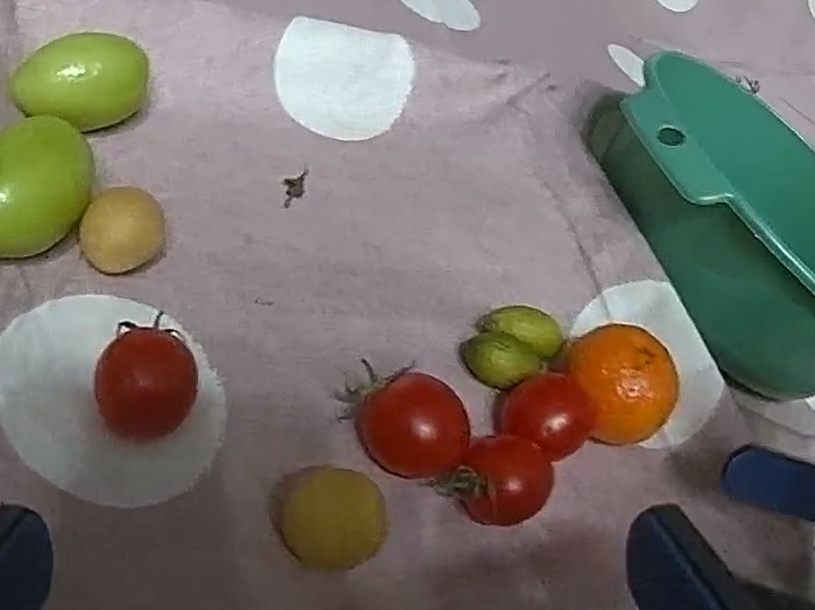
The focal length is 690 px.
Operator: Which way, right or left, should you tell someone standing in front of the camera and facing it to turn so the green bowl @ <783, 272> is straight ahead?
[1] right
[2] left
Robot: 2
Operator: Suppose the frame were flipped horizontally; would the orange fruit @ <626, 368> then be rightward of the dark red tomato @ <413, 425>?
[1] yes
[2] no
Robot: 2
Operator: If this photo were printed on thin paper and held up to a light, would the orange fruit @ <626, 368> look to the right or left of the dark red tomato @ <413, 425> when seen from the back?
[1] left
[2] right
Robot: 1
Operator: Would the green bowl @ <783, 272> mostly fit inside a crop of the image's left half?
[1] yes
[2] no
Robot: 2
